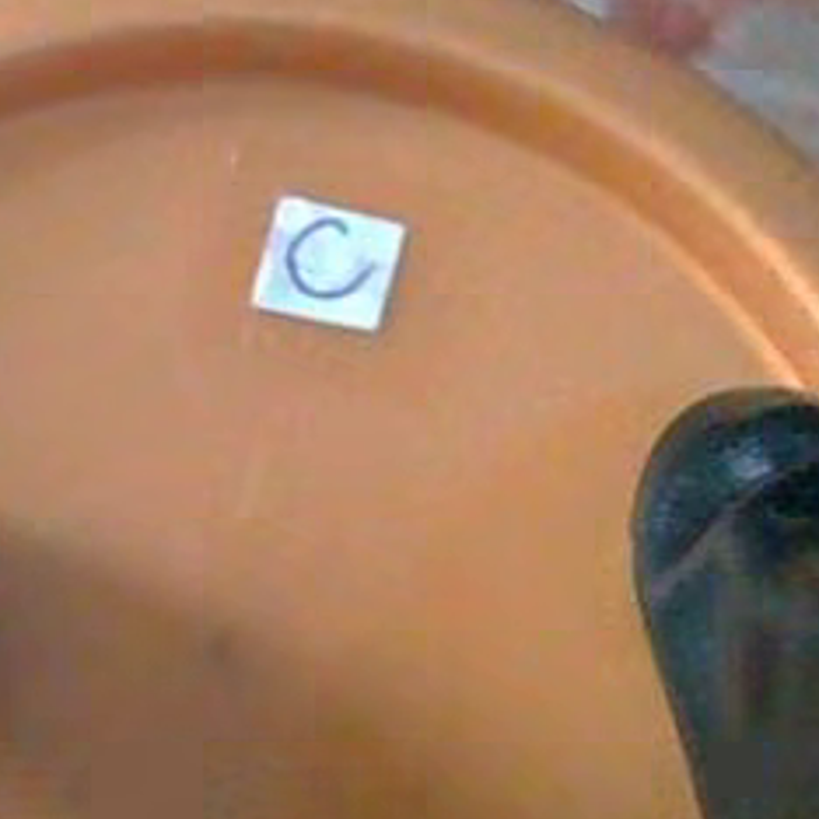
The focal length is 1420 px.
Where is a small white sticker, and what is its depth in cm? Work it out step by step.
Position in the image: (334, 264)
Endpoints: (265, 251), (395, 279)
Size in the image = √((395 - 265)² + (279 - 251)²) = 133 px
True size ≈ 1.2 cm
Depth = focal length · true size / size in the image = 1420 · 1.2 / 133 = 12.8 cm
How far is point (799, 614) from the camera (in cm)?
7.7
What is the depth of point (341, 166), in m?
0.126
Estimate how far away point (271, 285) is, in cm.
12.3
